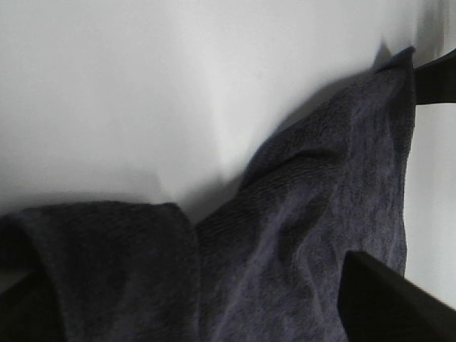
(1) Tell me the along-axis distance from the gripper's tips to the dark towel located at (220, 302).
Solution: Approx. 0.028m.
